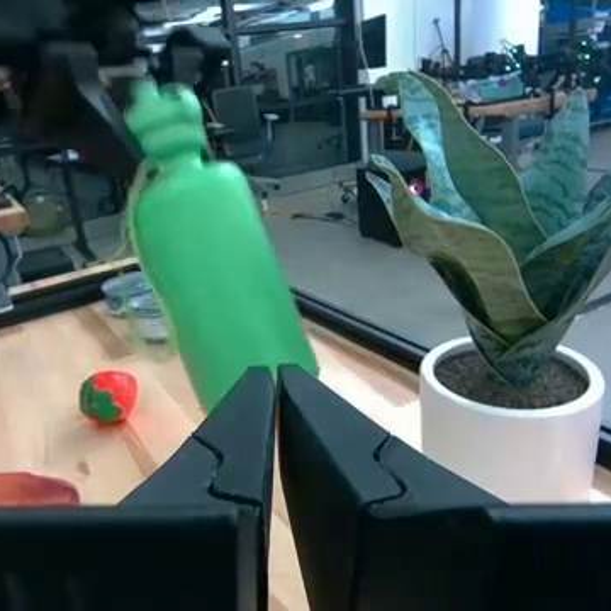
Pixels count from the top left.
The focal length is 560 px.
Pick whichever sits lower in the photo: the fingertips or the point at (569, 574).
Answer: The point at (569, 574) is lower in the photo.
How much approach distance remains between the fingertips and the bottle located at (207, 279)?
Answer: I'd say 18.3 centimeters.
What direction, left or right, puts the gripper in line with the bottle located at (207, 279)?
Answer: Left, judging by the image.
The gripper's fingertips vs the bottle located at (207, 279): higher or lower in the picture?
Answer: The gripper's fingertips are lower in the picture.
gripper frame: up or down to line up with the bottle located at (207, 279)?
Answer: Move the gripper down.
